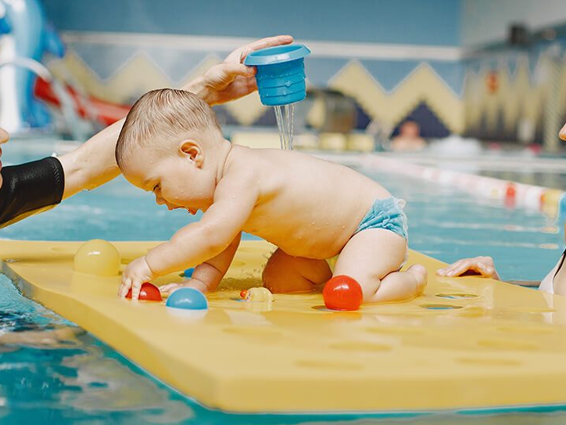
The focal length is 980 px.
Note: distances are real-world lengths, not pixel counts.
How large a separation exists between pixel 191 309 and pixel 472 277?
123cm

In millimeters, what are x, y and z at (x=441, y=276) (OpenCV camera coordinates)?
(511, 207, 3141)

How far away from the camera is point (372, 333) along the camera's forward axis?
2.01m

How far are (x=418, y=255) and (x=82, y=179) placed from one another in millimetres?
1278

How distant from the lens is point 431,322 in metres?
2.22

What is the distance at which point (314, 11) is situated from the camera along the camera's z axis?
20.8 metres

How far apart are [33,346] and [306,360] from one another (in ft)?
2.42

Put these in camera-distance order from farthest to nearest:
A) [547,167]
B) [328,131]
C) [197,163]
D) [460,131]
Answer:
[460,131] > [328,131] > [547,167] > [197,163]

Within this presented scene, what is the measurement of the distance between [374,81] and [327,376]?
20.1 meters

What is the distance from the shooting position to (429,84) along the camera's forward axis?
71.3 ft

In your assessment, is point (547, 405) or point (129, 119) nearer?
point (547, 405)

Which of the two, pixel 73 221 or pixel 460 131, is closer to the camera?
pixel 73 221

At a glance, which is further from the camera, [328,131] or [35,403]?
[328,131]

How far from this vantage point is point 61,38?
2011 cm

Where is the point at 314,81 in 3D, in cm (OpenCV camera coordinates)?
(70, -286, 2145)

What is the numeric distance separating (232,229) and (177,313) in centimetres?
41

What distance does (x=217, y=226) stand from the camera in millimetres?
2482

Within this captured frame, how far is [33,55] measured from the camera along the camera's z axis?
540 inches

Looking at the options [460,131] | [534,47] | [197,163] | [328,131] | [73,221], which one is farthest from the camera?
[460,131]

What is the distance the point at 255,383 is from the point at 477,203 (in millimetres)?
6042

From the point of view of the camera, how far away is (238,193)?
8.28 feet

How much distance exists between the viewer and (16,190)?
2926 mm

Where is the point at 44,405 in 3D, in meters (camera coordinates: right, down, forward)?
(-0.41, 0.33, 1.70)
